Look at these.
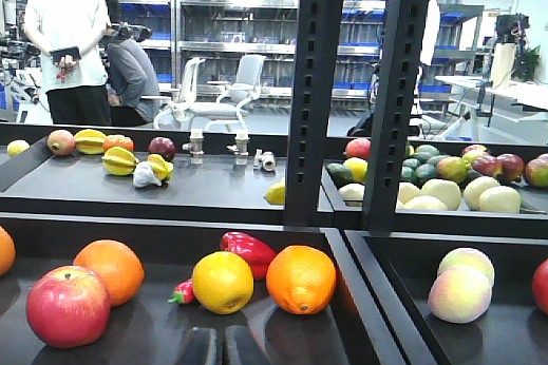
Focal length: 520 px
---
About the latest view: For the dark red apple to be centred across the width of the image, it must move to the left.
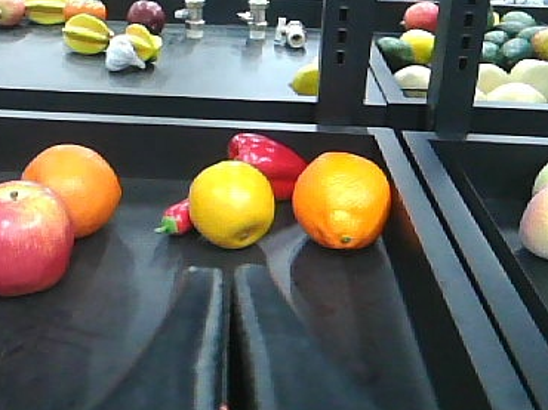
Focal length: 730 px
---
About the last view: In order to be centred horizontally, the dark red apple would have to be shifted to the right.
